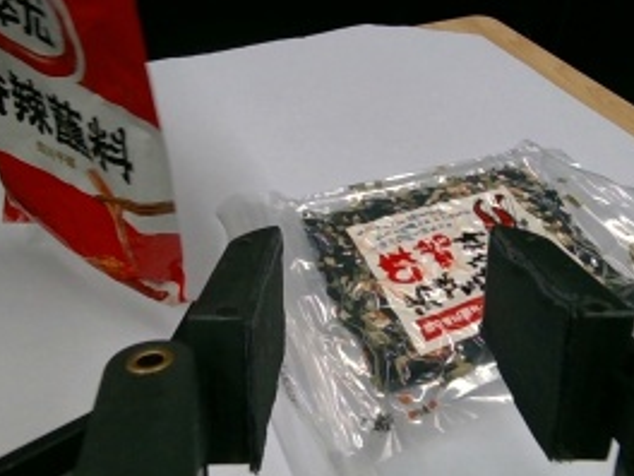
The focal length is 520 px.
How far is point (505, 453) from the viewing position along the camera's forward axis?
242 mm

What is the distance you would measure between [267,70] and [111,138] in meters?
0.294

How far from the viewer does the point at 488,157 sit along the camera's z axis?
0.389 meters

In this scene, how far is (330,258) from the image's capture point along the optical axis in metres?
0.312

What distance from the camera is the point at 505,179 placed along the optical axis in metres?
0.366

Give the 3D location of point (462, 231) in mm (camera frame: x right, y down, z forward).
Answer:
(91, -4, 323)

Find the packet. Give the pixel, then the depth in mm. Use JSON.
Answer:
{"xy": [445, 268], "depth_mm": 301}

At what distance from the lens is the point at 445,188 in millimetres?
358

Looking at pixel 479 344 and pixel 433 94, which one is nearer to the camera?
pixel 479 344

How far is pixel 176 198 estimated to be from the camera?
0.368 metres

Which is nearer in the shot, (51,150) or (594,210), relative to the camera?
(51,150)

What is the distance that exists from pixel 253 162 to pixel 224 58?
17.0 cm

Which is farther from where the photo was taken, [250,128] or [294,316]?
[250,128]

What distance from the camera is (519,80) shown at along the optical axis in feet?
1.611

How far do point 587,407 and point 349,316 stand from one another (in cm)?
21.3

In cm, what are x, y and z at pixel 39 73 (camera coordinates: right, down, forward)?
(-11.8, -7.0, 22.6)

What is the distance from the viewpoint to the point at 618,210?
13.09 inches

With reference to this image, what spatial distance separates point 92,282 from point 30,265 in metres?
0.044
